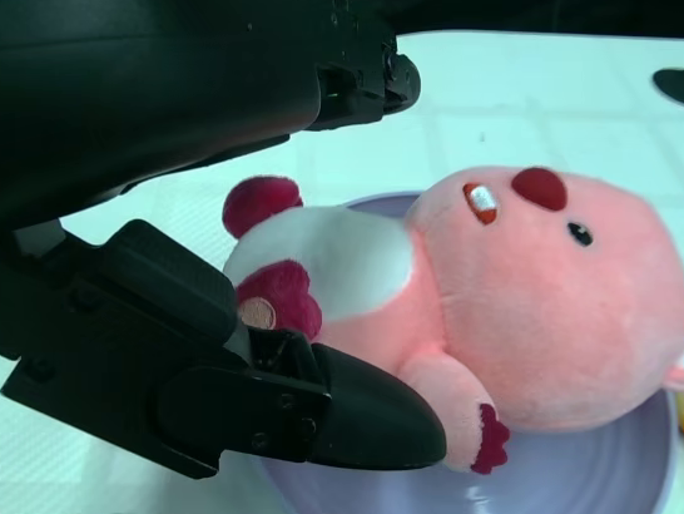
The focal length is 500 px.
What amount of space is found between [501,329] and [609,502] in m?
0.101

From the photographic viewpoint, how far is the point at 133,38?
5.9 cm

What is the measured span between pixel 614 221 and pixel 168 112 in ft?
0.530

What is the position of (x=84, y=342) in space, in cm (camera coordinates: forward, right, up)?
(8.1, -4.3, -1.4)

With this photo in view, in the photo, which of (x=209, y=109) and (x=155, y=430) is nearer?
(x=209, y=109)

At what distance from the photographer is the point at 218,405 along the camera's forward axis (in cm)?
9.2

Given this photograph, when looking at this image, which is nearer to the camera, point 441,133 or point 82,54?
point 82,54

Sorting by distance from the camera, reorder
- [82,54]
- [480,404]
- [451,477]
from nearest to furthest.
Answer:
[82,54] < [480,404] < [451,477]

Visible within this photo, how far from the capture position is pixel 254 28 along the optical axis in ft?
0.248

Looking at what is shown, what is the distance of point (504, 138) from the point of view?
0.360 metres

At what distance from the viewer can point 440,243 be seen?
6.83 inches

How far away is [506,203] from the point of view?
0.562ft

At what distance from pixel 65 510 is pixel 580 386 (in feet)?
0.662

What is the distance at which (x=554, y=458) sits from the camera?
8.57 inches

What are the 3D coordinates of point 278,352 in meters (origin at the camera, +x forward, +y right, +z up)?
(0.109, -0.014, -0.021)

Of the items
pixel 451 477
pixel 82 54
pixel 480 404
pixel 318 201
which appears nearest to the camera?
pixel 82 54

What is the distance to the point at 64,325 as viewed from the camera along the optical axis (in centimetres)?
7.9

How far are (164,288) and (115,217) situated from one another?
0.232 meters

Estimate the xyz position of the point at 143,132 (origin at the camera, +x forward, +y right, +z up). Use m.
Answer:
(0.062, -0.025, 0.016)

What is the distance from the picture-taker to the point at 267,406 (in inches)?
3.73

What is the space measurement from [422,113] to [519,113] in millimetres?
74

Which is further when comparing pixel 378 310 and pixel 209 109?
pixel 378 310
